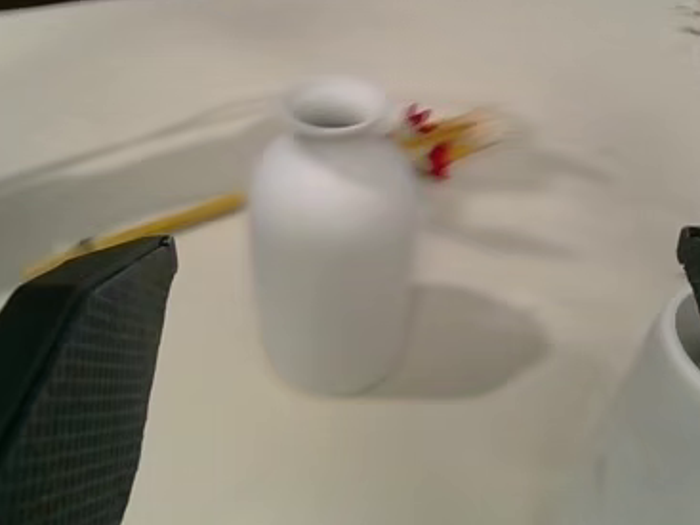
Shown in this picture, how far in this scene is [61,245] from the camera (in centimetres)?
43.4

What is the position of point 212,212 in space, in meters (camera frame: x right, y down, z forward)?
(-0.082, -0.031, 0.454)

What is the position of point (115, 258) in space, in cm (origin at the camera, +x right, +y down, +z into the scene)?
(-2.7, -0.1, 8.7)

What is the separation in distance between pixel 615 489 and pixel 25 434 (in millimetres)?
216

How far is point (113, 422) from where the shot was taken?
0.081 meters

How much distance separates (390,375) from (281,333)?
0.059 metres

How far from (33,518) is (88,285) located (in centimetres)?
2.2

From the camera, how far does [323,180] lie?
30.0 cm

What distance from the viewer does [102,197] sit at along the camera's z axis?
0.468 metres

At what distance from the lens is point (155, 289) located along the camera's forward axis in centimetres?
9.5

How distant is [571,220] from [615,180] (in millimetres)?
59

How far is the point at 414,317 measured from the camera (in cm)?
40.1

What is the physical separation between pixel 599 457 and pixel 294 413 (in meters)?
0.151

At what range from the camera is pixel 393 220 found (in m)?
0.311

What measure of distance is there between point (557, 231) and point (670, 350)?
24.9 cm

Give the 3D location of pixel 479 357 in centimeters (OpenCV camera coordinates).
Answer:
(6.5, 4.7, 38.2)

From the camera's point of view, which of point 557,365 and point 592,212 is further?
point 592,212

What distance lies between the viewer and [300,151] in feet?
0.998

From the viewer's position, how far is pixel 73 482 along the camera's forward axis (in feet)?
0.234
